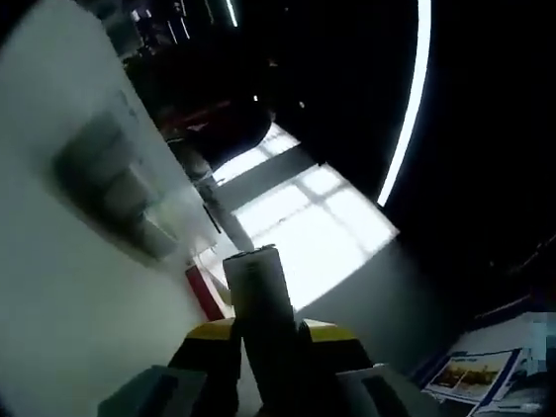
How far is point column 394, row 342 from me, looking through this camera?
around 1.77 metres
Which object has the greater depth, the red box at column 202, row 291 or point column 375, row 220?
point column 375, row 220
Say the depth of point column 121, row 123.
around 0.13 metres
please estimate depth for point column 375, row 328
around 1.93 metres
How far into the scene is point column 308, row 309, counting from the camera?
around 2.23 metres
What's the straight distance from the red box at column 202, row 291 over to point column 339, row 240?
around 2.61 metres
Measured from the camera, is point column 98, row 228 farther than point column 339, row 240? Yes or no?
no
